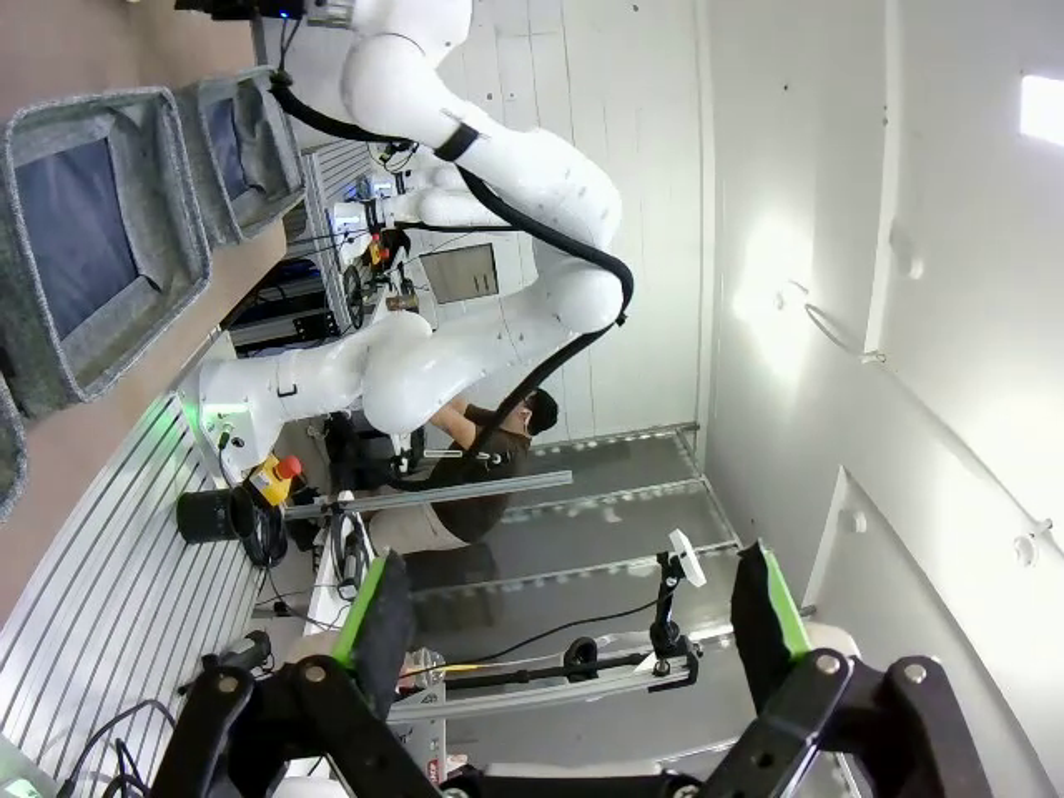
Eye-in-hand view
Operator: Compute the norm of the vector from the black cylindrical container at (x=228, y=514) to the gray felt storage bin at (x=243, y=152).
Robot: 554 millimetres.
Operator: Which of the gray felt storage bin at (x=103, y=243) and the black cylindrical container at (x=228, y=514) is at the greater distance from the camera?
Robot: The black cylindrical container.
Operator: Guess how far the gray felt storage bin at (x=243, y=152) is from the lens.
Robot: 795 millimetres.
